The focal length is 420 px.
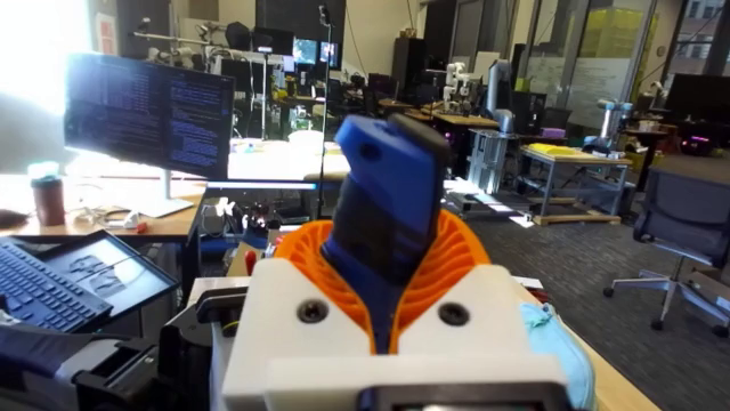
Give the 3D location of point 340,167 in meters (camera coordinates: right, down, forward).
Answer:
(-0.169, -0.157, 2.270)

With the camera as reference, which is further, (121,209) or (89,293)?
(121,209)

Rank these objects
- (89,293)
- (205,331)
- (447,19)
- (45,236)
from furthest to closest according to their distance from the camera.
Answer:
(447,19), (45,236), (89,293), (205,331)

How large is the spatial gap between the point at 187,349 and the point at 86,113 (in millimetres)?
1436

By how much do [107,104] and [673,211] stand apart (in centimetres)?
271.2

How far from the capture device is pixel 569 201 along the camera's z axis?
4.419 metres

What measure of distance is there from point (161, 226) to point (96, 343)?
103.9cm

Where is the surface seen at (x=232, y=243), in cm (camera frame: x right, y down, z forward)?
(-79.9, 27.2, 239.1)

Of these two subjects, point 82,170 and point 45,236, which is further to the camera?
point 82,170

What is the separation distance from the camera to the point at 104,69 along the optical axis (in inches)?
54.11

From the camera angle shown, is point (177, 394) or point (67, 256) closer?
point (177, 394)

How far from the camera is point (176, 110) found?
4.482 ft

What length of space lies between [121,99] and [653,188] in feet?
8.688

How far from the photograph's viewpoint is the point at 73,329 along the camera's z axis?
673mm

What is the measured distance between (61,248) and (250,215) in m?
1.709

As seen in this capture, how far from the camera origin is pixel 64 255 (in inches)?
34.93

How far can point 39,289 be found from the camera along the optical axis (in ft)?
2.474

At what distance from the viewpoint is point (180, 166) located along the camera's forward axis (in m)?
1.408

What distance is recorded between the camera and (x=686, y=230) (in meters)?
2.225

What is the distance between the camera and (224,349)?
28.6 cm

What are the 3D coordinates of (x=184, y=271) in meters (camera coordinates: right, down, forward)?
(-0.709, 0.283, 1.579)

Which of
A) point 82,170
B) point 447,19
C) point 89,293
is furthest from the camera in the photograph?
point 447,19

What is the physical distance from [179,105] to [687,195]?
2464mm
